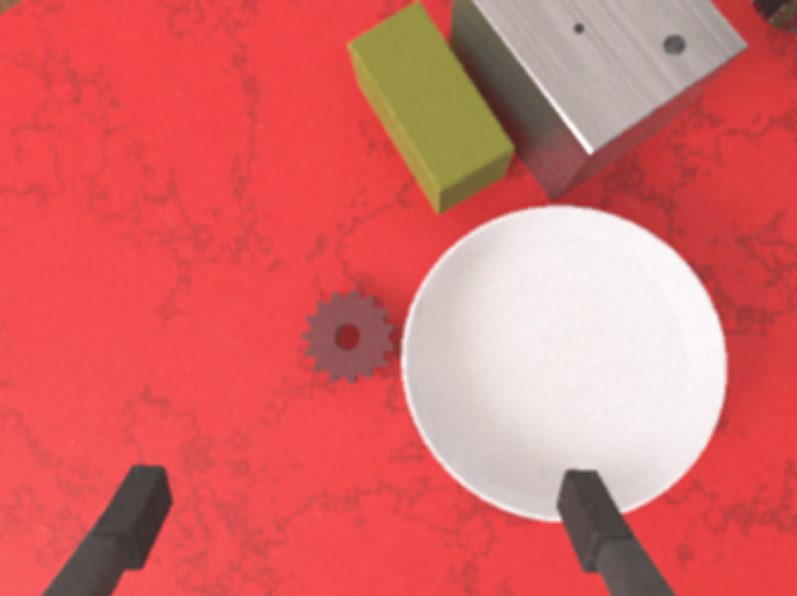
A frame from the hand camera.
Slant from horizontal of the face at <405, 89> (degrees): 0
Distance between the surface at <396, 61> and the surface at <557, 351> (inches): 5.6
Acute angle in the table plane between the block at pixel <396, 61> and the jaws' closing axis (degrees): 59
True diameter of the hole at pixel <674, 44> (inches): 0.3
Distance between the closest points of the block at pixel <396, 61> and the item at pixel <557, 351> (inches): 0.8
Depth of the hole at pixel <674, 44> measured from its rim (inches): 0.2
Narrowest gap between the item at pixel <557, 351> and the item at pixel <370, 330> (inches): 0.3
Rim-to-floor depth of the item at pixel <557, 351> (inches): 0.9
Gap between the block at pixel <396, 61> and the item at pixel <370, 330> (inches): 2.0
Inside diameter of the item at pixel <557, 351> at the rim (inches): 4.8
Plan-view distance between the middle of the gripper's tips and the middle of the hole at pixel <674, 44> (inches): 6.7
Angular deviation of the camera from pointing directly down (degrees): 8
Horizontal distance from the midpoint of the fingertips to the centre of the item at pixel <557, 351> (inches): 2.7
